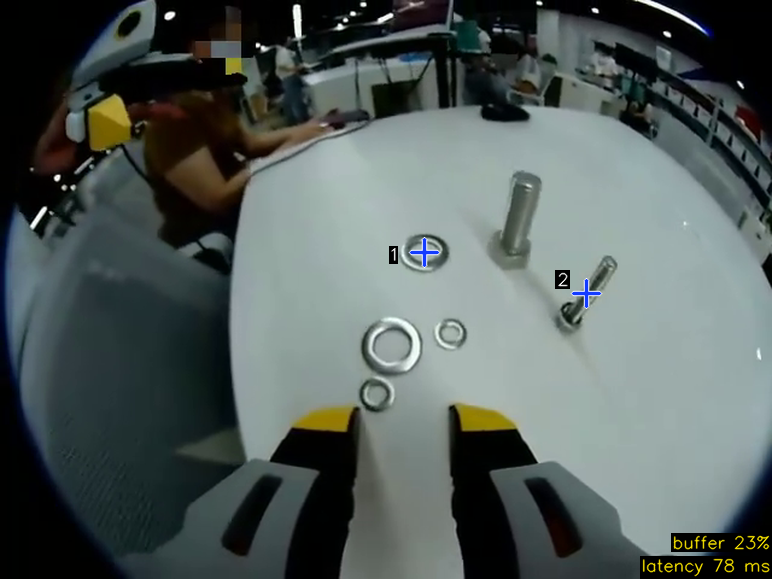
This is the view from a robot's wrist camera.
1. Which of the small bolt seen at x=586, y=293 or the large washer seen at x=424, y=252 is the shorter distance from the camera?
the small bolt
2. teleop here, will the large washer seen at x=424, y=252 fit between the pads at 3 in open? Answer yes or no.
yes
